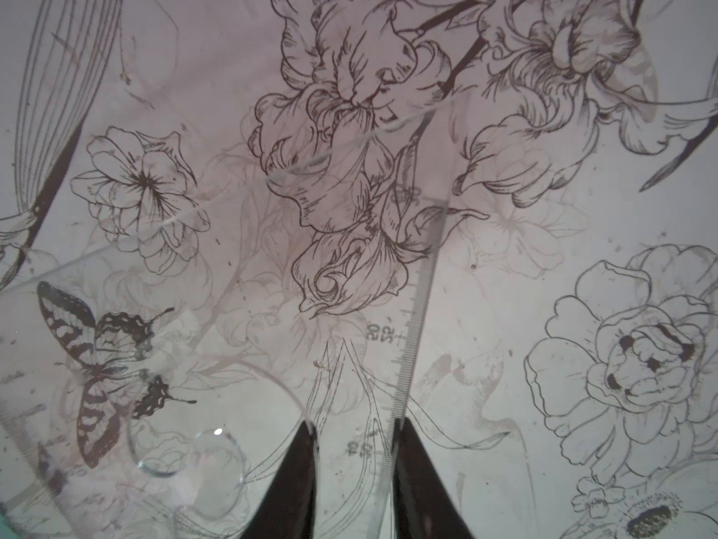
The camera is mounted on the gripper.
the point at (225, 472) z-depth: 15.7cm.
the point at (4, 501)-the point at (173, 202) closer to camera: The point at (173, 202).
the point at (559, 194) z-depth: 13.5cm.
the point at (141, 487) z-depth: 15.9cm.
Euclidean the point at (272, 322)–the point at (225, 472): 8.0cm.
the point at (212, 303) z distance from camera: 14.4cm.
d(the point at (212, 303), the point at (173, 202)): 4.7cm.
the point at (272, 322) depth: 14.5cm.
